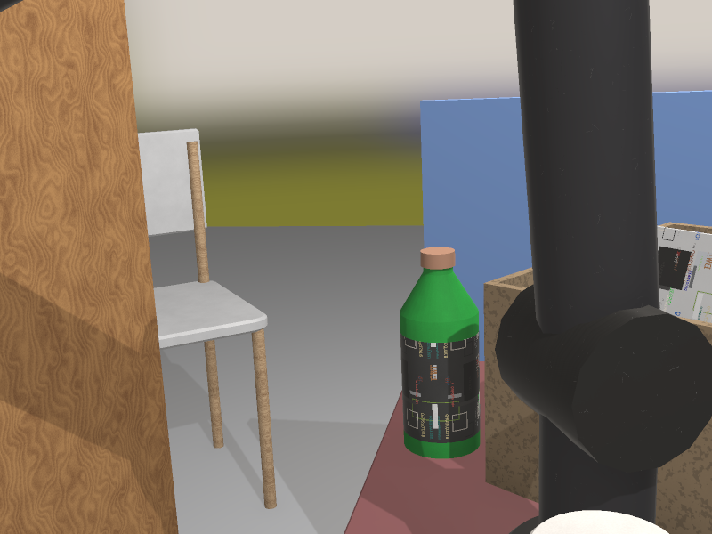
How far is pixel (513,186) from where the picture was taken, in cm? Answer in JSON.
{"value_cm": 113.9}

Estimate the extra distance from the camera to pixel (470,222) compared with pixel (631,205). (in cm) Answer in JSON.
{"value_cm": 69.9}

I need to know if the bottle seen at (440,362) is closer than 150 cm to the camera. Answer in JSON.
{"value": true}

